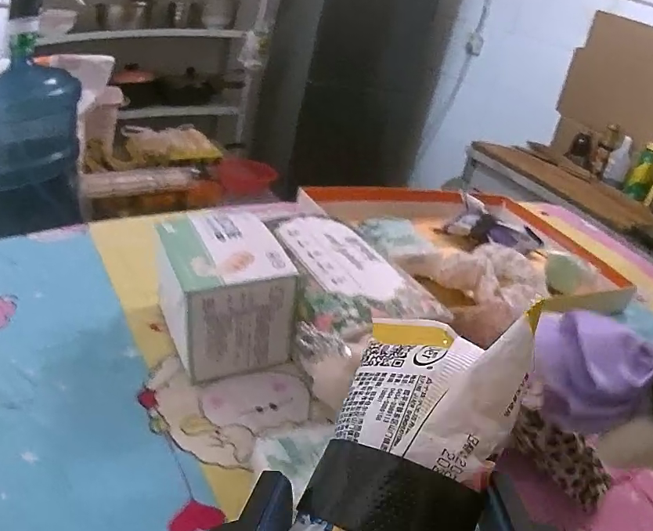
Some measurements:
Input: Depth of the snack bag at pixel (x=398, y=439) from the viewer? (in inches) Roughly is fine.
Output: I'd estimate 4 inches.
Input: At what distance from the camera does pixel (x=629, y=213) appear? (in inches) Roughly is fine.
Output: Around 47 inches.
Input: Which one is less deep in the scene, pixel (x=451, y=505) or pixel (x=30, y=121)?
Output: Pixel (x=451, y=505), it seems.
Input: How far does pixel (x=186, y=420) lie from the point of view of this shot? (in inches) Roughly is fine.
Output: 10 inches or so.
